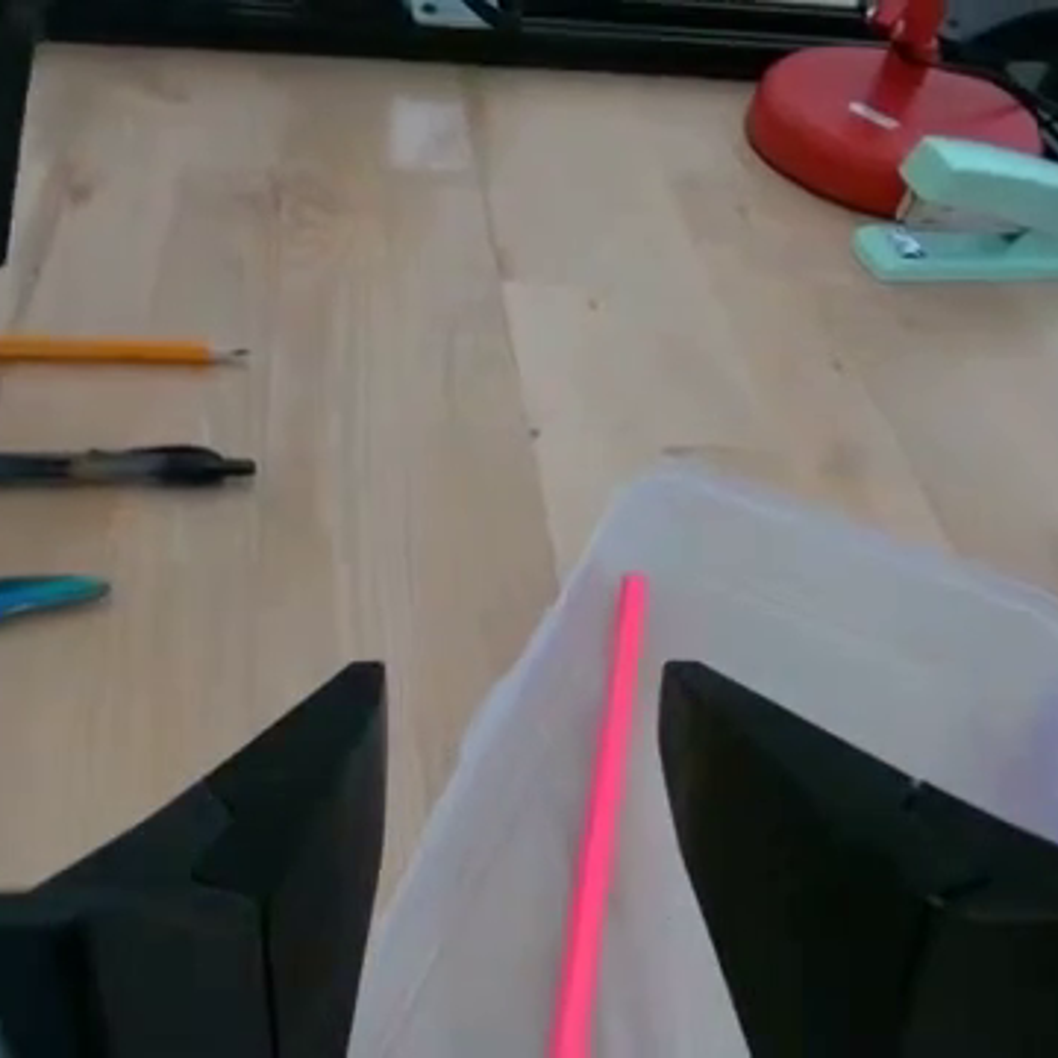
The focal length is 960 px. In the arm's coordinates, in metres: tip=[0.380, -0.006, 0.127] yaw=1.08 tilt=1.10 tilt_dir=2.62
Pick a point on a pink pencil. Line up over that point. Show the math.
Pink pencil: at (598, 794)
Going straight down, the gripper lands at: (435, 1036)
Offset right in the image ~ 0.043 m
Offset up in the image ~ 0.058 m
Image right, in the arm's axes = (cos(yaw), sin(yaw)) = (cos(1.08), sin(1.08)) = (0.471, 0.882)
Image up, in the arm's axes = (-sin(yaw), cos(yaw)) = (-0.882, 0.471)
Move = offset right * image right + offset up * image up = 0.043 * (0.471, 0.882) + 0.058 * (-0.882, 0.471) = (-0.031, 0.065) m
Target = tip + move = (0.380, -0.006) + (-0.031, 0.065) = (0.349, 0.059) m
Length of the move = sqrt((-0.031)**2 + 0.065**2) = 0.072 m
Lined up before the move (within 0.02 m)? 0.072 >= 0.02, so no
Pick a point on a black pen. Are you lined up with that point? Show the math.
Black pen: at (30, 465)
Going straight down, the gripper lands at: (435, 1036)
Offset right in the image ~ -0.130 m
Offset up in the image ~ 0.161 m
Image right, in the arm's axes = (cos(yaw), sin(yaw)) = (cos(1.08), sin(1.08)) = (0.471, 0.882)
Image up, in the arm's axes = (-sin(yaw), cos(yaw)) = (-0.882, 0.471)
Move = offset right * image right + offset up * image up = -0.130 * (0.471, 0.882) + 0.161 * (-0.882, 0.471) = (-0.203, -0.039) m
Target = tip + move = (0.380, -0.006) + (-0.203, -0.039) = (0.177, -0.045) m
Length of the move = sqrt((-0.203)**2 + (-0.039)**2) = 0.207 m
Lined up (within 0.02 m)? 0.207 >= 0.02, so no
